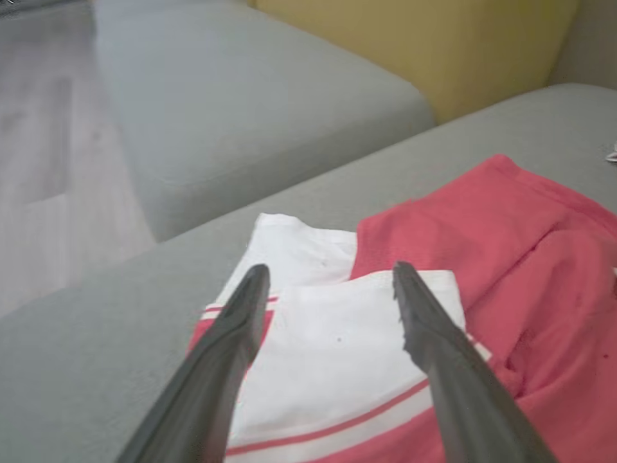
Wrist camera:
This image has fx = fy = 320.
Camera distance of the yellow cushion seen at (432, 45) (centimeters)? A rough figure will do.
The camera is 61 cm from the yellow cushion seen at (432, 45).

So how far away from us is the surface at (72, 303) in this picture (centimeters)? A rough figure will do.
29 cm.

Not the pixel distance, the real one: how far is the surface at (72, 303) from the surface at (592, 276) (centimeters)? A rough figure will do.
I get 42 cm.

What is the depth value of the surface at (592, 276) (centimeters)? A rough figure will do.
It's roughly 19 cm from the lens.

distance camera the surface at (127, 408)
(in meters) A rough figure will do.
Roughly 0.21 m.

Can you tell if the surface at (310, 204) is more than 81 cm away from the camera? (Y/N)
N

